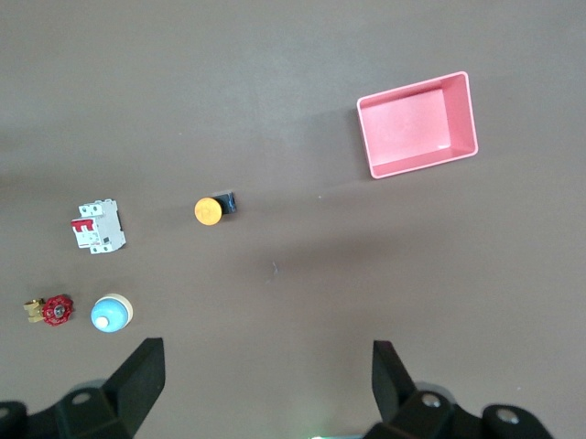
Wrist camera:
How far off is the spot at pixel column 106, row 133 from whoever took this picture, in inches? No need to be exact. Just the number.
22
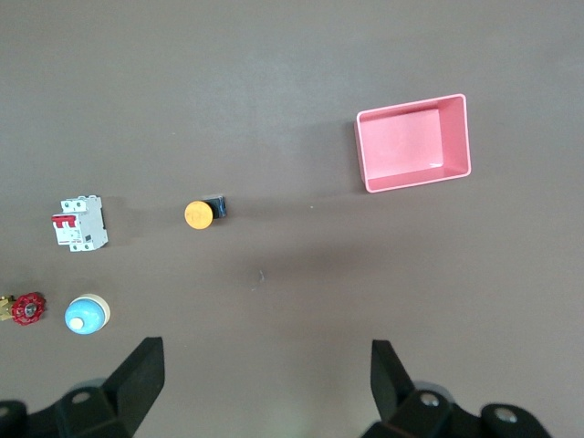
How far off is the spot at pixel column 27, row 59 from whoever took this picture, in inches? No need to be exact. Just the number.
20
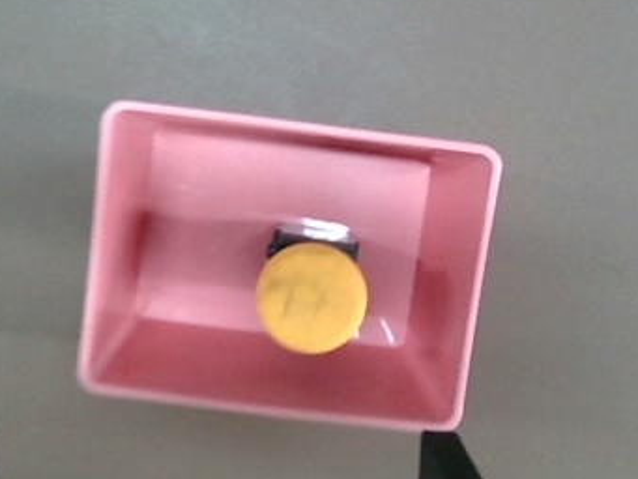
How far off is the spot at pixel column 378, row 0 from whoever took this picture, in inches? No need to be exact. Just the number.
12
